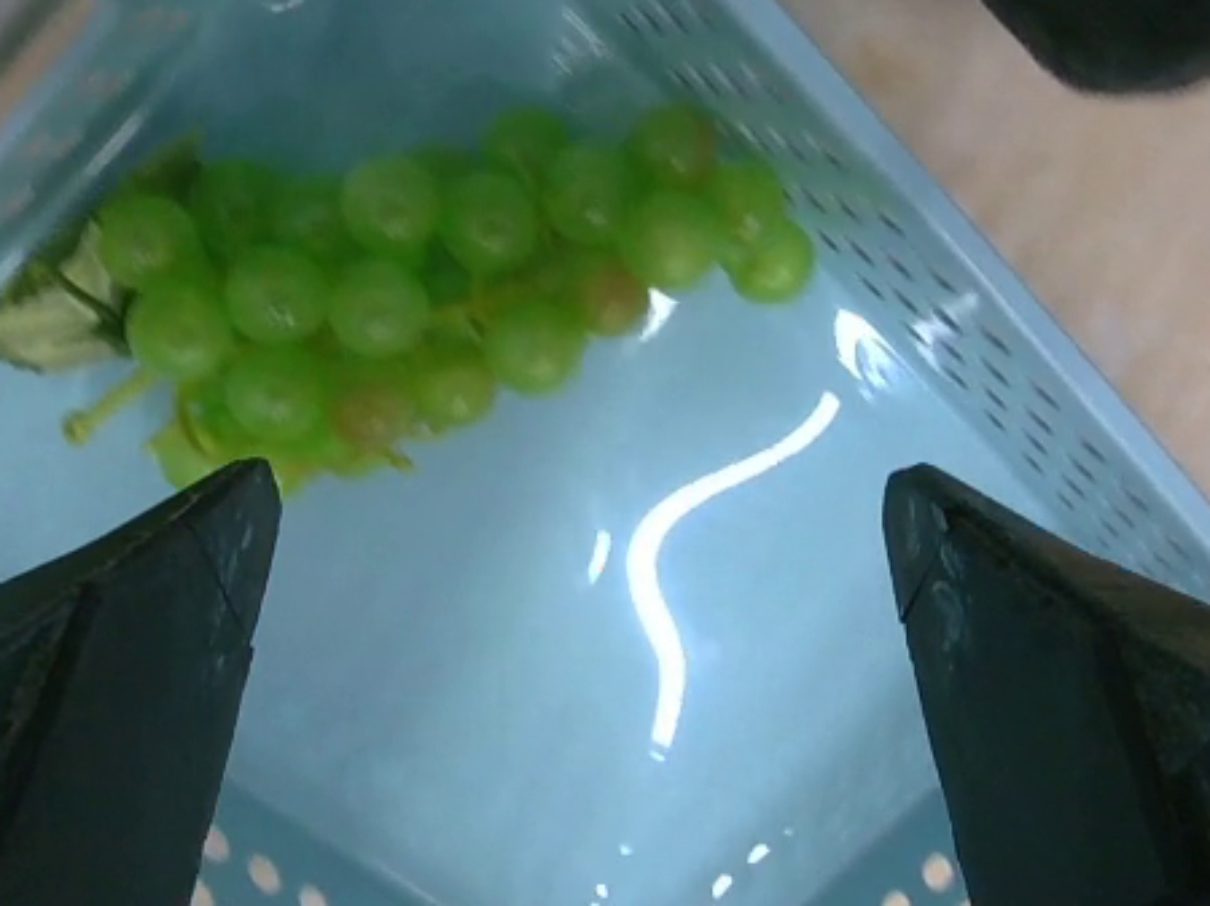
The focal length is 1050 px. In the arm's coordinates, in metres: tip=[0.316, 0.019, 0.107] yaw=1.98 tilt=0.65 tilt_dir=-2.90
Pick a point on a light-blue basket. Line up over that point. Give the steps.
Light-blue basket: at (582, 740)
Where the gripper would land: (549, 397)
Gap right in the picture ≈ 0.011 m
Gap up in the picture ≈ -0.103 m
Picture right, in the arm's axes = (cos(yaw), sin(yaw)) = (cos(1.98), sin(1.98)) = (-0.398, 0.917)
Picture up, in the arm's axes = (-sin(yaw), cos(yaw)) = (-0.917, -0.398)
Move = gap right × picture right + gap up × picture up = 0.011 × (-0.398, 0.917) + (-0.103) × (-0.917, -0.398) = (0.090, 0.051) m
New position = tip + move = (0.316, 0.019) + (0.090, 0.051) = (0.406, 0.070) m
Length of the move = √(0.090² + 0.051²) = 0.103 m
Lined up already (within 0.02 m)? 0.103 ≥ 0.02, so no
